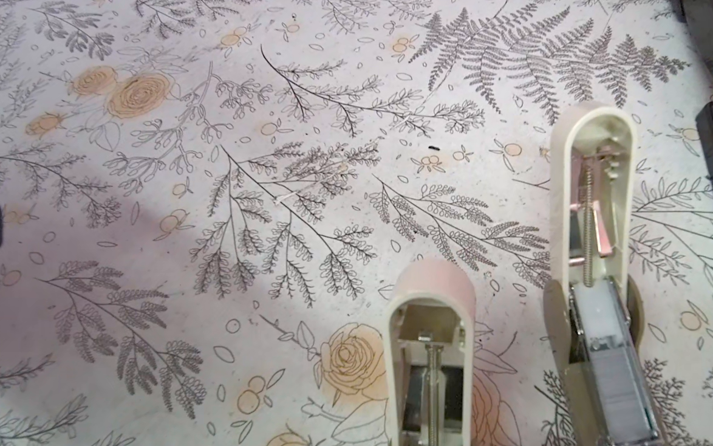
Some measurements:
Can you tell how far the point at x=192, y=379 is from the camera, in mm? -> I'd estimate 173mm.
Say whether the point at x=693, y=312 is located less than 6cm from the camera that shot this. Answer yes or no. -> No.
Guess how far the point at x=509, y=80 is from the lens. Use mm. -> 229mm or so.
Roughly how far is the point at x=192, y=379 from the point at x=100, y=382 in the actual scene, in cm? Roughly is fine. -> 4cm
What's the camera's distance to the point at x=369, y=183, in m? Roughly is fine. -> The depth is 0.21m.
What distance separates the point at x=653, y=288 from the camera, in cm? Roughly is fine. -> I'd say 14cm.
